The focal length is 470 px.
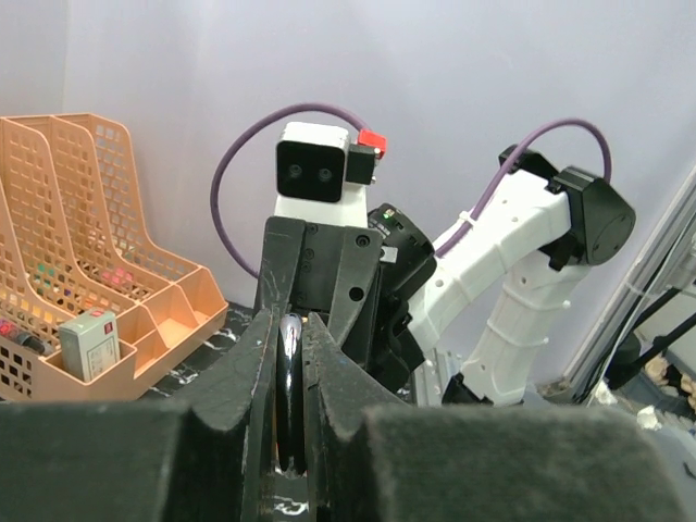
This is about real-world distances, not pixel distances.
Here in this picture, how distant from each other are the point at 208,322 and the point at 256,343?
2.128ft

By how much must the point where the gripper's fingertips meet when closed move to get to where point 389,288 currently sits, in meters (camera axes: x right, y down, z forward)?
(0.049, 0.002, 0.211)

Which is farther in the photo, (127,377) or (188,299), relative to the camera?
(188,299)

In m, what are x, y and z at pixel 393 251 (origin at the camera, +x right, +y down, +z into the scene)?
(0.027, -0.006, 0.295)

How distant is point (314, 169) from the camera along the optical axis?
0.909ft

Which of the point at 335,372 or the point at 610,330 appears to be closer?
the point at 335,372

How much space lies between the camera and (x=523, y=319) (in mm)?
528

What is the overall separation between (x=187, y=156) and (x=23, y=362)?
44.8cm

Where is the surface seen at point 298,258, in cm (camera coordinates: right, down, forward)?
(-2.7, -0.1, 25.5)

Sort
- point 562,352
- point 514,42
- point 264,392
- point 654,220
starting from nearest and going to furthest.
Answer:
point 264,392, point 514,42, point 654,220, point 562,352

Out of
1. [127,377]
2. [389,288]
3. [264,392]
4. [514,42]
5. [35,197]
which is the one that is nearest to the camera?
[264,392]

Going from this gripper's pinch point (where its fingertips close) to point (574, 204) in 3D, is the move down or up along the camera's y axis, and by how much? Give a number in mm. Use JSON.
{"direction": "up", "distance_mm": 69}

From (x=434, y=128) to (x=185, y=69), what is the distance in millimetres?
421

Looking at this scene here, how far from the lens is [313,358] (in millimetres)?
112

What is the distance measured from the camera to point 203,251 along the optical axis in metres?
0.87

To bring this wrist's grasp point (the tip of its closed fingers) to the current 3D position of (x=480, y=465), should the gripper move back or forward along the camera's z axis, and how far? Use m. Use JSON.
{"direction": "back", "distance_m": 0.113}

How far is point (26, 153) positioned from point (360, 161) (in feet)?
1.81

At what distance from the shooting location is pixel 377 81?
74.5 centimetres

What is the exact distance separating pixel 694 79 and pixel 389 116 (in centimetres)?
43.4

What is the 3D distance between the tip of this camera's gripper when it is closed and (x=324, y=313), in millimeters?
119

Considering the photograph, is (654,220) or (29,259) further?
(654,220)

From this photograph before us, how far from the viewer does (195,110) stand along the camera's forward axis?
782mm

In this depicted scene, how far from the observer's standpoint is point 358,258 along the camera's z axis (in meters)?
0.26

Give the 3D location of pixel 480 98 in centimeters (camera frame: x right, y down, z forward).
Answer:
(20.1, -24.9, 74.6)

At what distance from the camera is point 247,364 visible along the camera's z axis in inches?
3.78

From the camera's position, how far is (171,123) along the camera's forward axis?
0.79 m

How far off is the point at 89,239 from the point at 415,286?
0.59m
